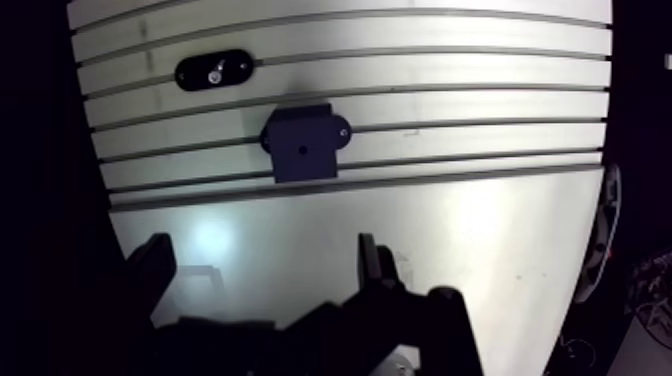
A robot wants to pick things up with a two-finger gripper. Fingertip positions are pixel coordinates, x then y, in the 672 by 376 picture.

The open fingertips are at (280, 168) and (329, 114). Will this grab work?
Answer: No

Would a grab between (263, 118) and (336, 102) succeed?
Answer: Yes

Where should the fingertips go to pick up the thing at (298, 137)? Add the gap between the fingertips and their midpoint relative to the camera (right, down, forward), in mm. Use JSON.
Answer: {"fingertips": [[267, 145], [341, 138]], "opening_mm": 90, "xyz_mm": [-34, -68, 458]}

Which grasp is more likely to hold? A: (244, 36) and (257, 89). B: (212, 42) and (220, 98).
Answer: B

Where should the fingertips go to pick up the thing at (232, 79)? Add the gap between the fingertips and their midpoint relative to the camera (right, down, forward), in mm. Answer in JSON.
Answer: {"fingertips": [[211, 44], [217, 96]], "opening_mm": 69, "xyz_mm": [-149, -162, 451]}

